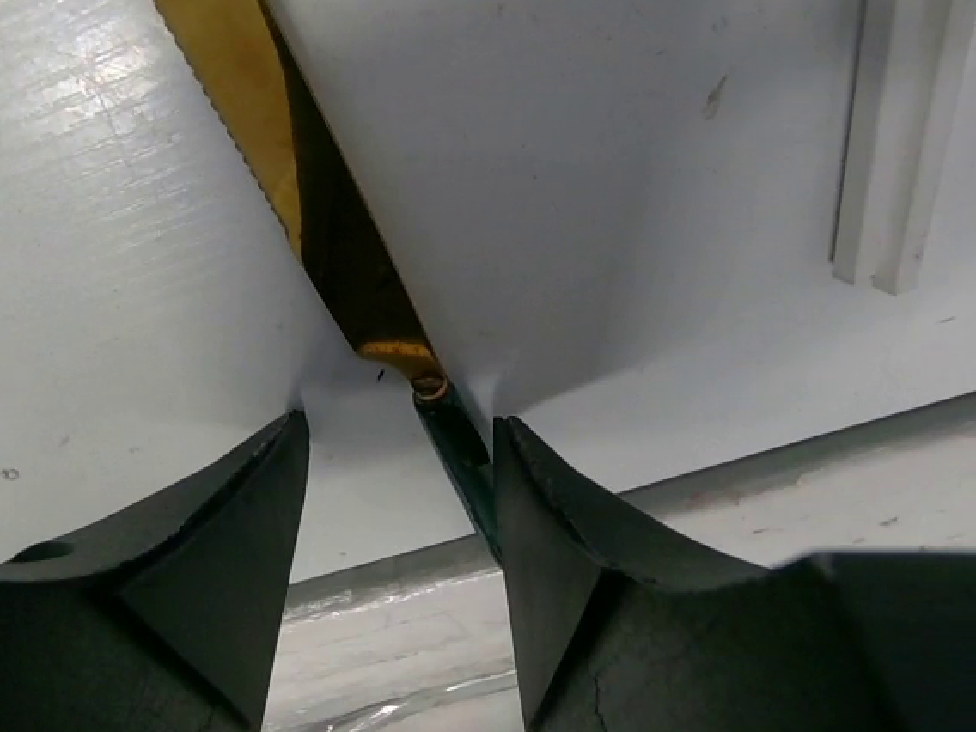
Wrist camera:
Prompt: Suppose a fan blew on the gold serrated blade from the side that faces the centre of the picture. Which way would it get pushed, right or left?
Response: Left.

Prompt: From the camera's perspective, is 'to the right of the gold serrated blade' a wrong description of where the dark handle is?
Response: No.

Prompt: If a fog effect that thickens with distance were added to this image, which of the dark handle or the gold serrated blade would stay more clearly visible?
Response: The gold serrated blade.

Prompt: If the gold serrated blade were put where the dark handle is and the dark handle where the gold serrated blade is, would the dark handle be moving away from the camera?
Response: No.

